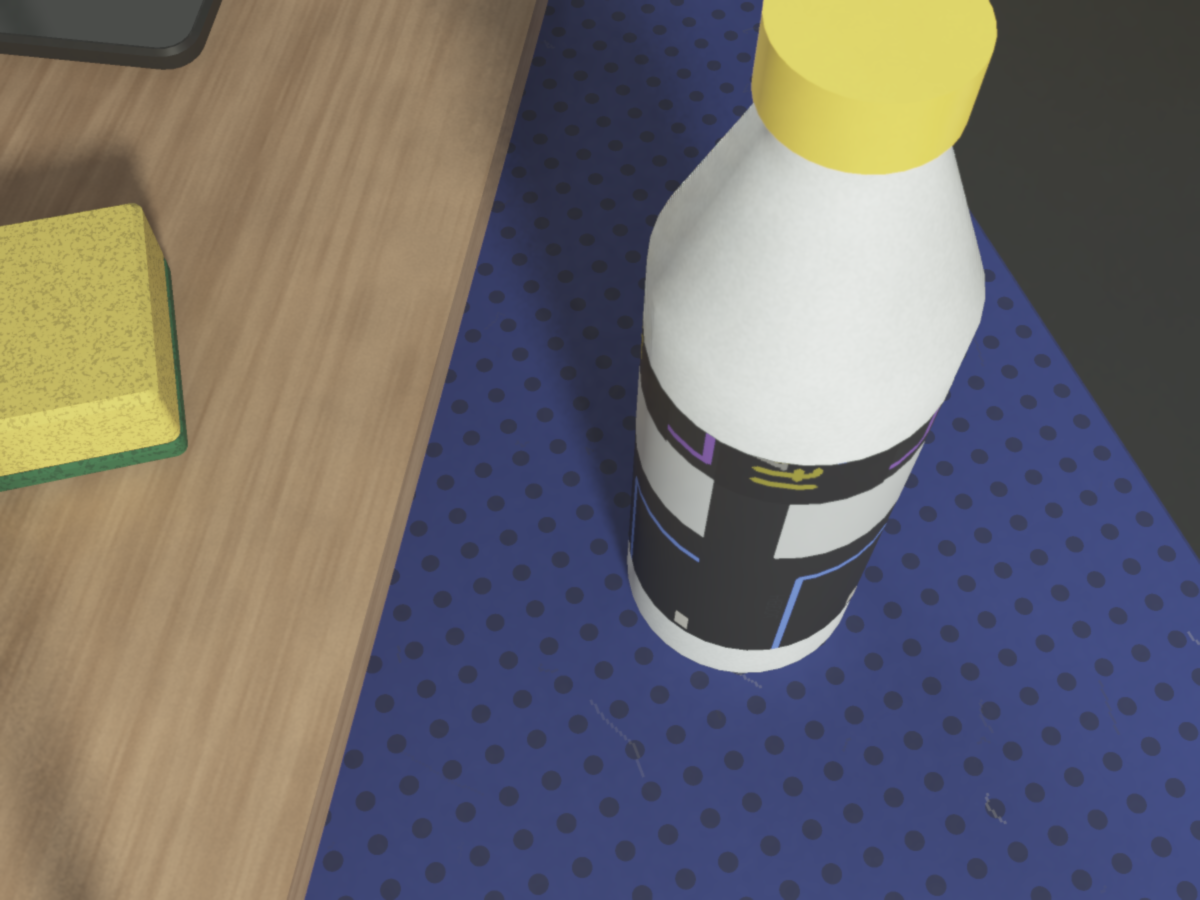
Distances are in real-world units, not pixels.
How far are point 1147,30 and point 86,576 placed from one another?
5.642 feet

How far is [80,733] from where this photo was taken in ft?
0.911

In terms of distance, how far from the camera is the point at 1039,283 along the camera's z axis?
58.06 inches

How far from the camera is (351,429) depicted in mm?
315

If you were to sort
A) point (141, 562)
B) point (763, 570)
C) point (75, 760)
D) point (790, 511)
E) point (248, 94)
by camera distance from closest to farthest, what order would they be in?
point (790, 511) < point (763, 570) < point (75, 760) < point (141, 562) < point (248, 94)

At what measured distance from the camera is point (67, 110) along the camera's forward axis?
0.366 meters

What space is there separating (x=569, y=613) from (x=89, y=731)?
111mm

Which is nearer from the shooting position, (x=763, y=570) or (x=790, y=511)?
(x=790, y=511)

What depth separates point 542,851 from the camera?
28.1cm

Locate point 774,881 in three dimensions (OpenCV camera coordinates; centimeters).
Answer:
(3.8, 9.4, 27.8)

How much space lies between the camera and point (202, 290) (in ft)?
1.101

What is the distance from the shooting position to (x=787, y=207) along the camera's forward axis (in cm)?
17.8

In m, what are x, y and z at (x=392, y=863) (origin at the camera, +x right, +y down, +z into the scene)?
(-0.046, 0.091, 0.279)

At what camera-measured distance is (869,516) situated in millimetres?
238

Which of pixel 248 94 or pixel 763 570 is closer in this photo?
pixel 763 570

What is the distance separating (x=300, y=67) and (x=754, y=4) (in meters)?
0.146

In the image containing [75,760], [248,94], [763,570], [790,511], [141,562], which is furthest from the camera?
[248,94]

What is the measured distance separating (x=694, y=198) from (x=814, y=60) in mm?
40

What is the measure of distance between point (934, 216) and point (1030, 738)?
0.523 ft

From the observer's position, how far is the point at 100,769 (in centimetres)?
27.4

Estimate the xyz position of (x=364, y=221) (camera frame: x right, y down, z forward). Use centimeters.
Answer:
(-6.4, -6.2, 34.7)

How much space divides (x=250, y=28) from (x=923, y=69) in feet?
0.913
